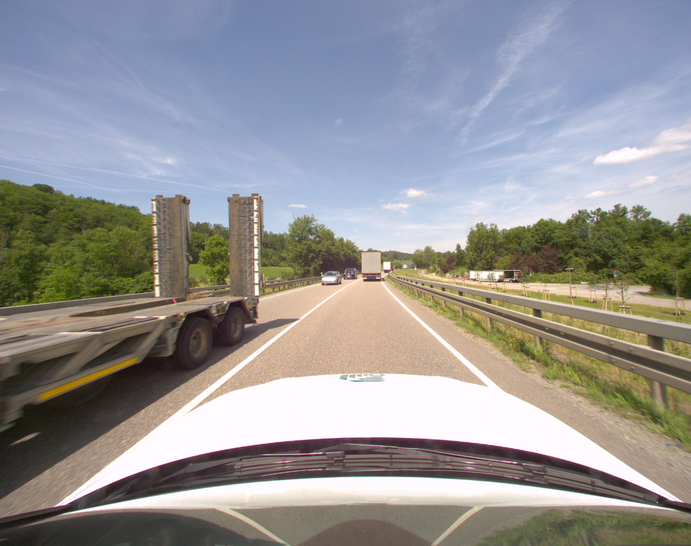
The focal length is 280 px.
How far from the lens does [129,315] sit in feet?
13.7

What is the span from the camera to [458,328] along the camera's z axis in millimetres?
7214

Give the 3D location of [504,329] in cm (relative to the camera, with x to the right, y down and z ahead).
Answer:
(400, 140, 681)

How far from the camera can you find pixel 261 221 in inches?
306

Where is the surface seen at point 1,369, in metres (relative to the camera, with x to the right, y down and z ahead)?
(-2.48, 0.69, 2.14)

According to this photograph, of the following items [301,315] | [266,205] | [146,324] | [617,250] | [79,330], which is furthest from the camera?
[617,250]

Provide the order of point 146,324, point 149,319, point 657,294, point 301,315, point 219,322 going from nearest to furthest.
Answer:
point 146,324
point 149,319
point 219,322
point 301,315
point 657,294

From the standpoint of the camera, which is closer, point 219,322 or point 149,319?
point 149,319

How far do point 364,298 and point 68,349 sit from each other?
13.3 metres

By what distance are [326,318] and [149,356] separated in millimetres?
5841

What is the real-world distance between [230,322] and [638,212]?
10414cm

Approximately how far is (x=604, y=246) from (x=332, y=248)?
60967 mm

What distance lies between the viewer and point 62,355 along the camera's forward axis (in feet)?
8.85

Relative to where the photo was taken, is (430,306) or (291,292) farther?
(291,292)

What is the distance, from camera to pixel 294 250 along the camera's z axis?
5315cm

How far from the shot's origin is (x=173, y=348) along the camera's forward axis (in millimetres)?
4002

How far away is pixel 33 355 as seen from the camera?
2.39 meters

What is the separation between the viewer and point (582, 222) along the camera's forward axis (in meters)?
70.5

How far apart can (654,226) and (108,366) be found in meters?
89.1

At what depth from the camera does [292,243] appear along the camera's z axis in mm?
54439

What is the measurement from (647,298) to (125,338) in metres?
56.8

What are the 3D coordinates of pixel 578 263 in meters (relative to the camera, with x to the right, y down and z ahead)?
(57.47, -2.21, 65.69)

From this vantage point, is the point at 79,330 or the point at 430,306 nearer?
the point at 79,330
